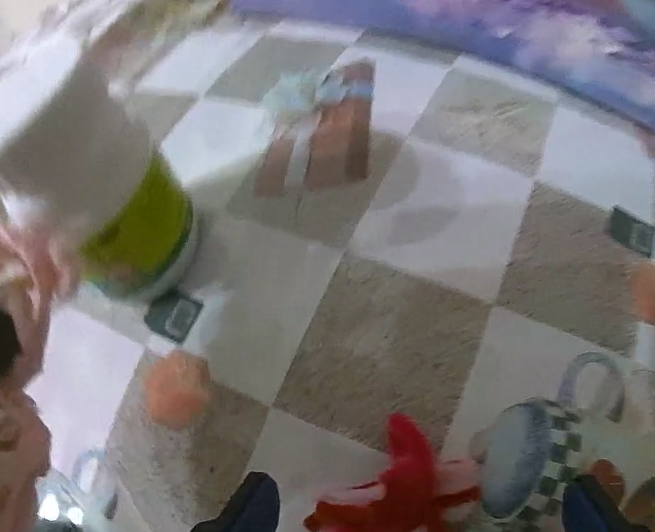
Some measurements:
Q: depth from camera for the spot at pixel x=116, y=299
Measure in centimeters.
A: 16.2 centimeters or so.
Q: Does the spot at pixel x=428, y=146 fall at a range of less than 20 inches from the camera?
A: Yes
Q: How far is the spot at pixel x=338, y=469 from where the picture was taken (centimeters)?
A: It's about 13.6 centimeters away.
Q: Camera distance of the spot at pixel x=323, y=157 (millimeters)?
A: 198 millimeters or so.
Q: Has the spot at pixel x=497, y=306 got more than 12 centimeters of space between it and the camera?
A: Yes
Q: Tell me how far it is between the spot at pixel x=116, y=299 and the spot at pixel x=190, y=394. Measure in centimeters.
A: About 4.9 centimeters.
